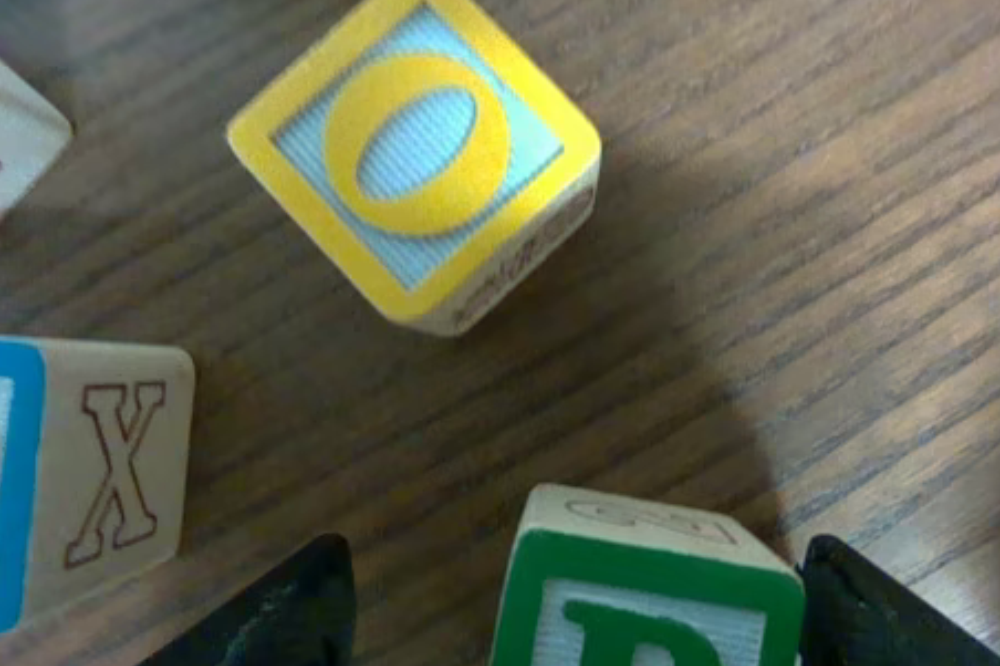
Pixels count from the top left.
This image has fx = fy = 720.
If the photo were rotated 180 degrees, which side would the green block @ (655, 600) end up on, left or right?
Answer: Left
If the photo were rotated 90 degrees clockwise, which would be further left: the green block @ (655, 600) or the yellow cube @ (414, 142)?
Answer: The green block
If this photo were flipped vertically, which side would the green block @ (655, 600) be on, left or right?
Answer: Right
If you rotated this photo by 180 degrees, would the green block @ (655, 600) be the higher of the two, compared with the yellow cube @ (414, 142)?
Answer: Yes
